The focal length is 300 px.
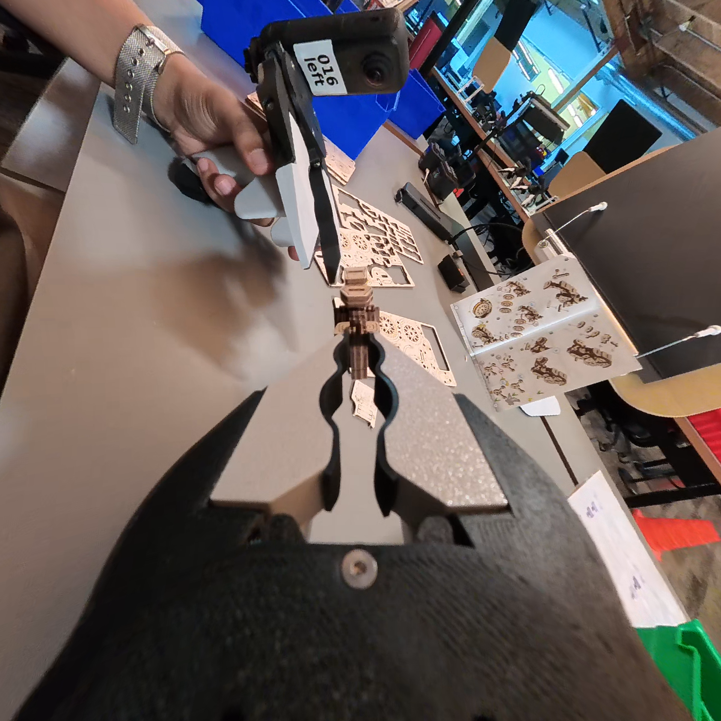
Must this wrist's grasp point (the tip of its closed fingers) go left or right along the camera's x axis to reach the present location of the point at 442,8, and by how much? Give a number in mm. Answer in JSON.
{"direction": "right", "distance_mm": 1214}

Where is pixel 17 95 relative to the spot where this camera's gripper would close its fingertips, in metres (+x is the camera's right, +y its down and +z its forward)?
(-1.107, -0.841, 0.823)

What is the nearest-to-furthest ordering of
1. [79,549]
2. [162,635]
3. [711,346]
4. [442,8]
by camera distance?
[162,635], [79,549], [711,346], [442,8]

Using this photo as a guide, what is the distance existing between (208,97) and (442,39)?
167.4 cm

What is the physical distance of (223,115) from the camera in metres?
0.218

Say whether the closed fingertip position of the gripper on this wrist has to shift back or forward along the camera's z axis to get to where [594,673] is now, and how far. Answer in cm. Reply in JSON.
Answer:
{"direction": "back", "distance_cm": 11.3}

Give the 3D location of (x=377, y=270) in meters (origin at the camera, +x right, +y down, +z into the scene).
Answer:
(0.023, -0.117, 0.396)

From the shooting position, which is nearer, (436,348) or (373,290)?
(373,290)

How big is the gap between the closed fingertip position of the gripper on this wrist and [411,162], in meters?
0.809

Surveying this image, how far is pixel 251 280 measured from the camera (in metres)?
0.261

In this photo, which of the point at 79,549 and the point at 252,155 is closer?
the point at 79,549

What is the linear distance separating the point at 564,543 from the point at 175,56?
1.182 feet

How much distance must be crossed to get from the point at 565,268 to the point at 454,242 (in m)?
0.313

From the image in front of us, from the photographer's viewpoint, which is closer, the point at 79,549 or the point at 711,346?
the point at 79,549

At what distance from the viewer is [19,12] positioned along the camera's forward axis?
21.2 centimetres

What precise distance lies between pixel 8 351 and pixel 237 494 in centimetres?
17.8

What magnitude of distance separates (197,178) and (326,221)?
119 millimetres

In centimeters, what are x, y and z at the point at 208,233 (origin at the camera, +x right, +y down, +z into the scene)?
(-13.0, -10.9, 25.8)

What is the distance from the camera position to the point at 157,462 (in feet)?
0.526

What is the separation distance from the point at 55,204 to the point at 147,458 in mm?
222

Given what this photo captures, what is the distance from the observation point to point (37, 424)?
14.0 cm

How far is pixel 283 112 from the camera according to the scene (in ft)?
0.628

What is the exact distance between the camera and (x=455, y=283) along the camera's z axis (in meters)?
0.514

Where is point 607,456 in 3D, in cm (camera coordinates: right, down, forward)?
(219.4, 85.2, 268.8)

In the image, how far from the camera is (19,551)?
4.70 inches

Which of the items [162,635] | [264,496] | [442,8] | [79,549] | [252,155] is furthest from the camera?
[442,8]

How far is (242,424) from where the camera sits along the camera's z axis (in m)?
0.083
